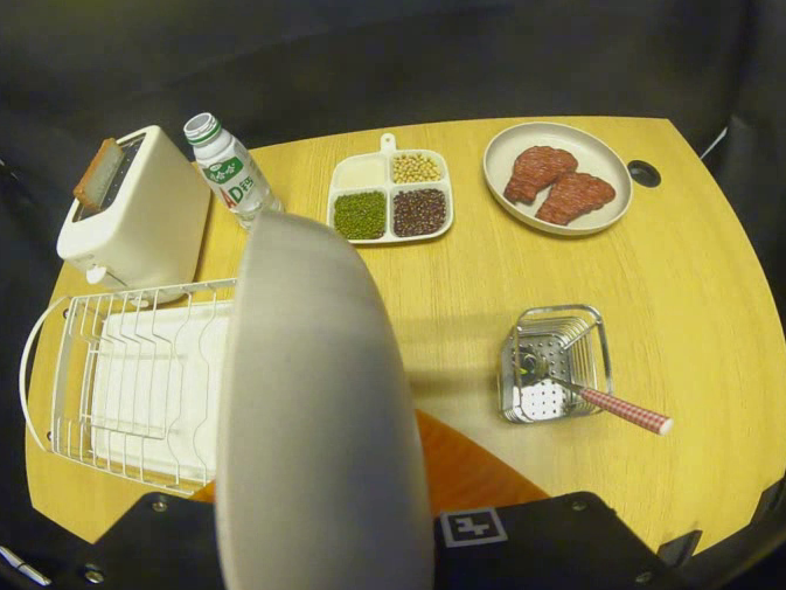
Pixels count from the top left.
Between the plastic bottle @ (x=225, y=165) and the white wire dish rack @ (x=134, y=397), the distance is 13.6 inches.
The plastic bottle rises 7.6 inches from the table.
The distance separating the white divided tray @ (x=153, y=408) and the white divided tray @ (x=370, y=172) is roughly 17.7 inches.
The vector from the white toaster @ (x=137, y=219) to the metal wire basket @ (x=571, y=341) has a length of 18.5 inches.
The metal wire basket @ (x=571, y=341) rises 2.9 inches from the table.
